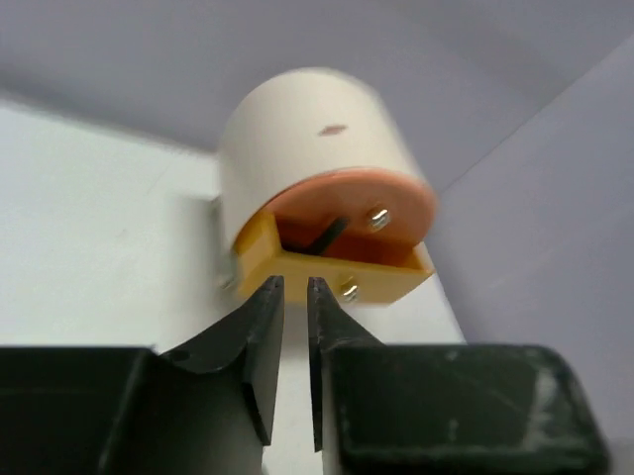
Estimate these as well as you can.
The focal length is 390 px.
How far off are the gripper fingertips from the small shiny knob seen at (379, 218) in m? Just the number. 0.257
